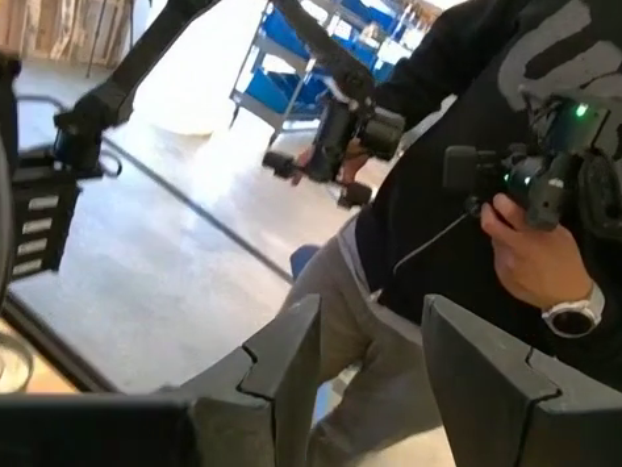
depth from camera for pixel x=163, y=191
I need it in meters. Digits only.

2.61

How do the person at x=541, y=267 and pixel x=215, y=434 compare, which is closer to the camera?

pixel x=215, y=434

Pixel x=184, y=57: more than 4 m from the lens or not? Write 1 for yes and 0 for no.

0

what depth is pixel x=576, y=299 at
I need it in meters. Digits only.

0.37

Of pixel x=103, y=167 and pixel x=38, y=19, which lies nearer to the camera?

pixel x=103, y=167

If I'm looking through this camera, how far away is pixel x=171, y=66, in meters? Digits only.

3.24

